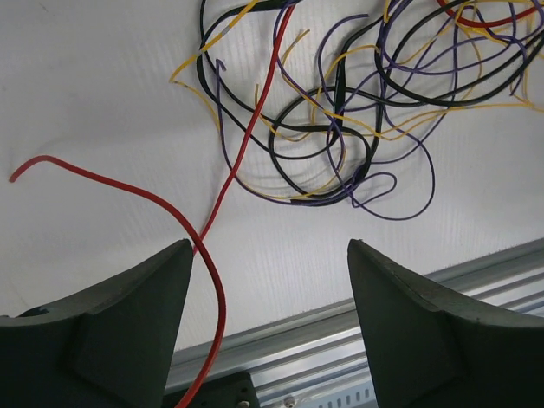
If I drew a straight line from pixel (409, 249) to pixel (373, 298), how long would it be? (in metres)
0.213 metres or so.
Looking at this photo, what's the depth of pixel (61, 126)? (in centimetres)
About 19.8 centimetres from the camera.
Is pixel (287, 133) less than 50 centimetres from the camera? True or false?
True
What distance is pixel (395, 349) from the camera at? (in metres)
I'd estimate 0.093 metres.
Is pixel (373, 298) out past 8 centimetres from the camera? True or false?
True
